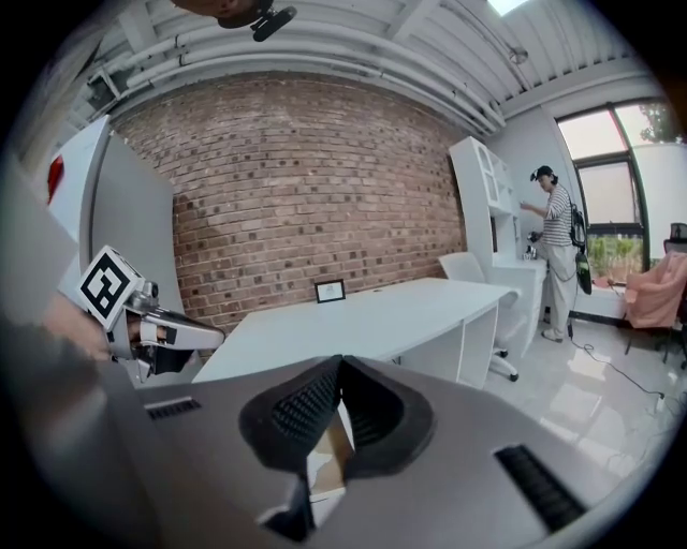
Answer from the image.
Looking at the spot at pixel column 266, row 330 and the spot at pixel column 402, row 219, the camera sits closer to the spot at pixel column 266, row 330.
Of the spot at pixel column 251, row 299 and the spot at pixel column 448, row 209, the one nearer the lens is the spot at pixel column 251, row 299.
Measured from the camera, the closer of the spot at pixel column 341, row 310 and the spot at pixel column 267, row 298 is the spot at pixel column 341, row 310.
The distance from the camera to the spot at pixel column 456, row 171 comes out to one hundred seventeen centimetres.
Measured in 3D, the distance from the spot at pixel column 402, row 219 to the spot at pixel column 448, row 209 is fifty-eight centimetres.
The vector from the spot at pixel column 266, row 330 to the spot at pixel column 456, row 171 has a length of one hundred eighty-seven centimetres.
